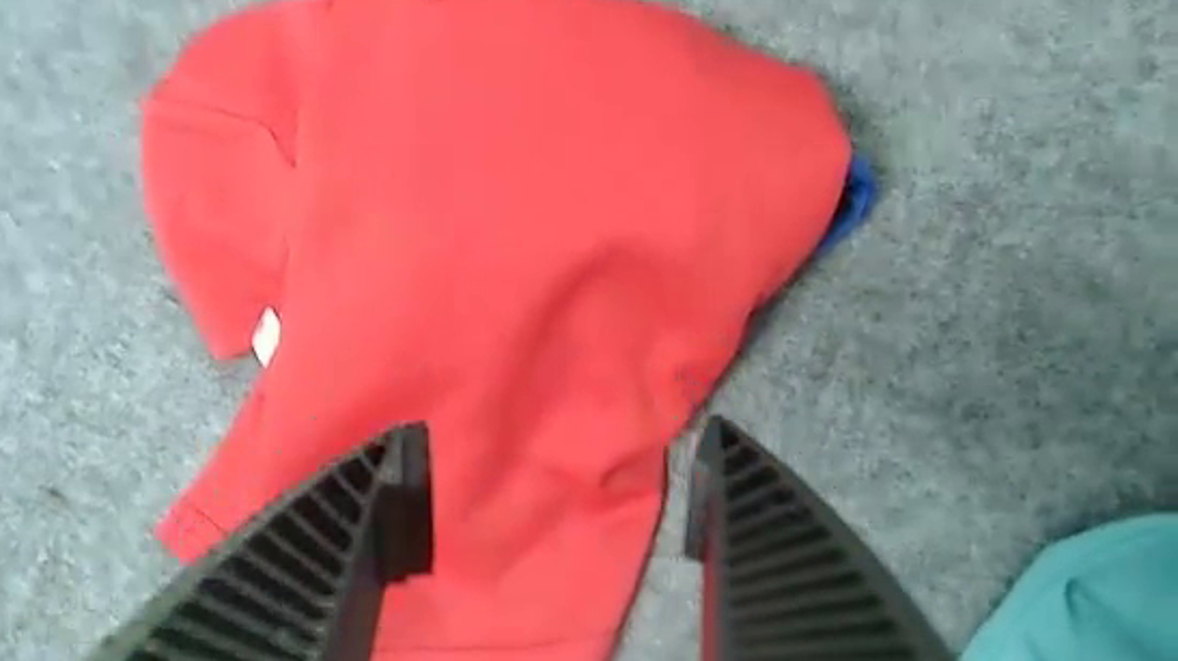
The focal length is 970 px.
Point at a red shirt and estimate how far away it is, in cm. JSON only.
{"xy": [489, 242], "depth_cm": 26.5}
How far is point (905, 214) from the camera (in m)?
0.299
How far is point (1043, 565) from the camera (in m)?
0.273
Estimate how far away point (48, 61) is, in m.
0.383
